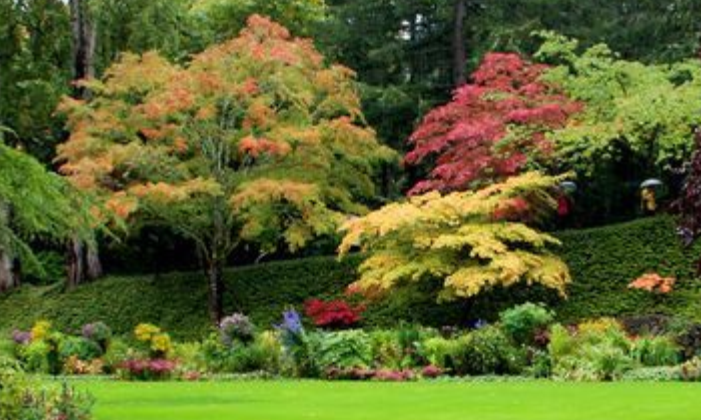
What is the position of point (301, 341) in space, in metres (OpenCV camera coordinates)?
(-0.92, 2.48, 25.02)

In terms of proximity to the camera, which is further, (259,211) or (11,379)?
(259,211)

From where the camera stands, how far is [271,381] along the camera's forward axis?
78.4 feet

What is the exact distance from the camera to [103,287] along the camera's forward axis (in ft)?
121

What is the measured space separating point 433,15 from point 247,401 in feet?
71.4

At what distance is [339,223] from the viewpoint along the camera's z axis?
2970 cm

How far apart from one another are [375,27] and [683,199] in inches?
1053

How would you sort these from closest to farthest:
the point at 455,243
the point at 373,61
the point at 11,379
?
1. the point at 11,379
2. the point at 455,243
3. the point at 373,61

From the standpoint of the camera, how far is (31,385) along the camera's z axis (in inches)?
599

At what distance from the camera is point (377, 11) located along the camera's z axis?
39594 mm

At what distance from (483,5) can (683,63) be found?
10.8 m

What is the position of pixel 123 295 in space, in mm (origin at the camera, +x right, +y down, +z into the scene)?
(-6038, 2303, 36052)

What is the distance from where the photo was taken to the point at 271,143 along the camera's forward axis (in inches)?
1166

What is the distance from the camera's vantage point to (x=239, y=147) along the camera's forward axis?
30367mm

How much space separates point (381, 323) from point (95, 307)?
9212mm

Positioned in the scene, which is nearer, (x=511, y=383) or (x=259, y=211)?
(x=511, y=383)

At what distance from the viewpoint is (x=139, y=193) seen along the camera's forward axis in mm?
29522

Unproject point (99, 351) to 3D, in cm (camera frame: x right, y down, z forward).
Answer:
(-551, 313, 2969)

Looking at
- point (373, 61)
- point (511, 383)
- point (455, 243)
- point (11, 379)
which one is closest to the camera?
point (11, 379)

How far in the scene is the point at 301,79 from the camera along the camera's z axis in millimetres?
30660

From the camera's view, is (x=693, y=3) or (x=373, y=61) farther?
(x=373, y=61)

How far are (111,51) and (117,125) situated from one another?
630 cm

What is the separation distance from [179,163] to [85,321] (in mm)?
6706
